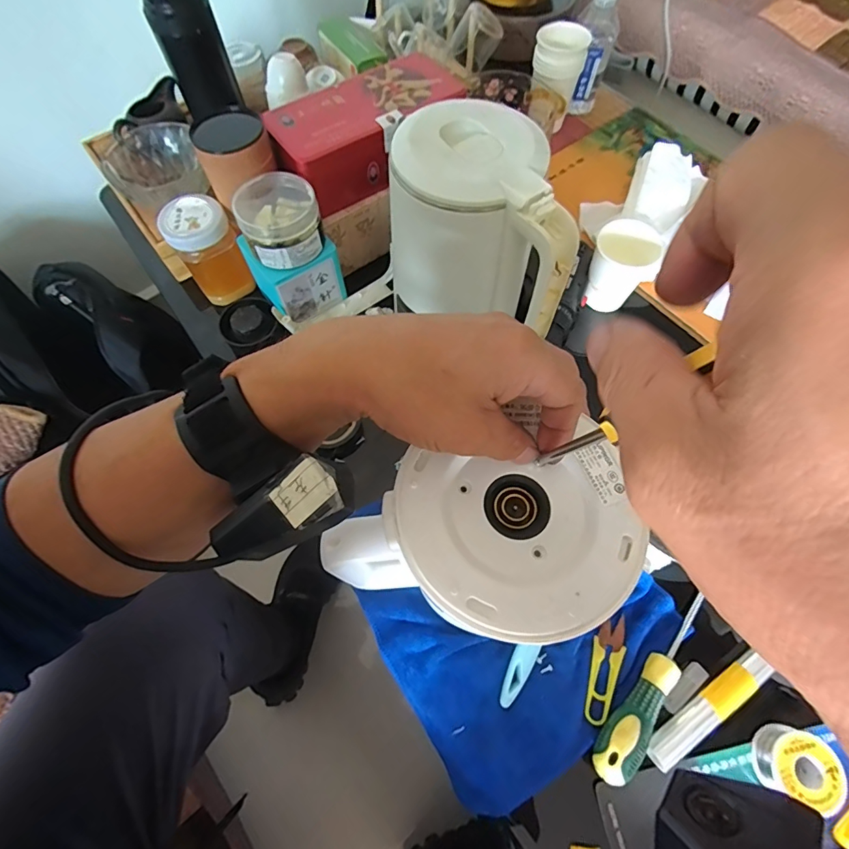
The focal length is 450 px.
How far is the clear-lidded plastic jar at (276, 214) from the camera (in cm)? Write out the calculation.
Opposite edges: (276, 171), (276, 269)
Real size: about 10.7 cm
Size in the image = 269 - 171 = 98 px
Depth = focal length * real size / size in the image = 450 * 10.7 / 98 = 49.1 cm
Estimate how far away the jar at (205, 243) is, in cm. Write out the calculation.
Opposite edges: (177, 198), (238, 300)
Real size: about 14.7 cm
Size in the image = sqrt((238 - 177)^2 + (300 - 198)^2) = 119 px
Depth = focal length * real size / size in the image = 450 * 14.7 / 119 = 55.6 cm
